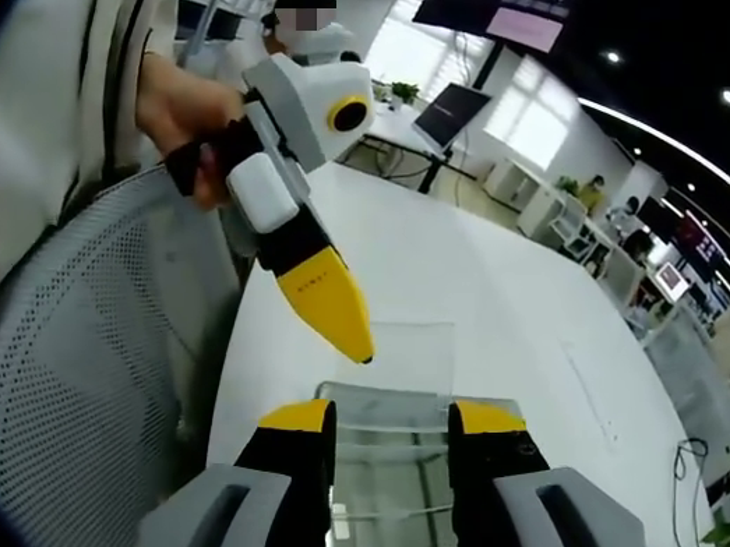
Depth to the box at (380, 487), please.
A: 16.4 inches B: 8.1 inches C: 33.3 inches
B
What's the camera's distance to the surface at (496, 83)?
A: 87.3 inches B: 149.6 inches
B
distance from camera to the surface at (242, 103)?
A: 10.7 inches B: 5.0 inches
B
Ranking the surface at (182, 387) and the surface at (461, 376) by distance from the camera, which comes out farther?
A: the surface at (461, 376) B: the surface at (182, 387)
A
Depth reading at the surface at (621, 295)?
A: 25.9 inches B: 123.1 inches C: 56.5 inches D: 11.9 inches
C
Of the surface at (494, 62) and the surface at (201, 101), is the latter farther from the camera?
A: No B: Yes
A
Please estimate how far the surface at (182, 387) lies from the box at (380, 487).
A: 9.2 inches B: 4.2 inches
A
